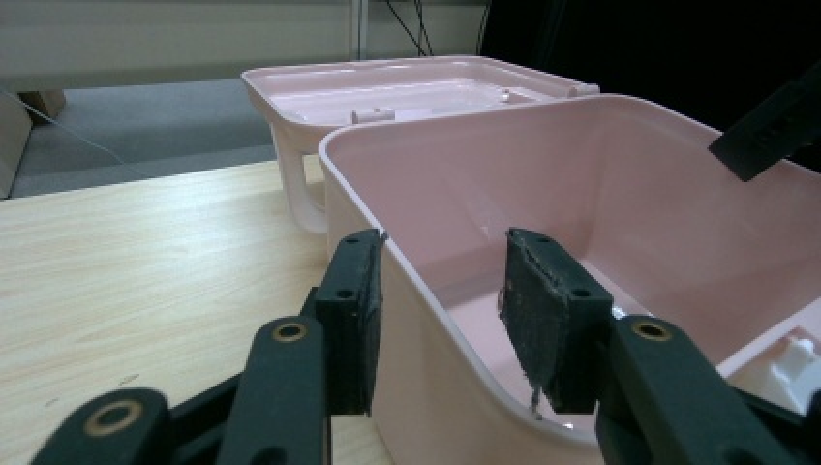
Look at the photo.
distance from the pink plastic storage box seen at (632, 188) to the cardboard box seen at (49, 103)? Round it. 218 cm
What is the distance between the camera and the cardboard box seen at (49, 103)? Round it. 168 cm
